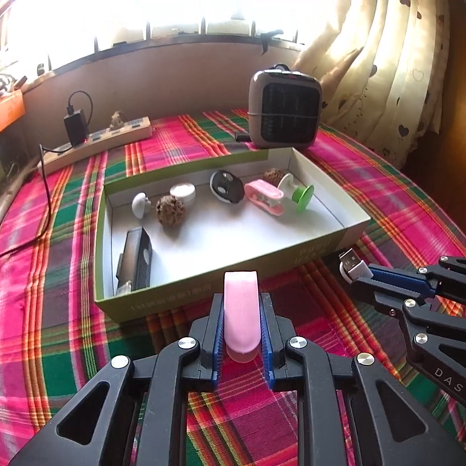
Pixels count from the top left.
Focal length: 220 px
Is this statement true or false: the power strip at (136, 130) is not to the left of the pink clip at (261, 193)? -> False
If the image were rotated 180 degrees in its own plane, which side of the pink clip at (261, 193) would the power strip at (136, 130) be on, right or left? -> Right
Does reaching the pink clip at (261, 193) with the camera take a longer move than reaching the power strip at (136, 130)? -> No
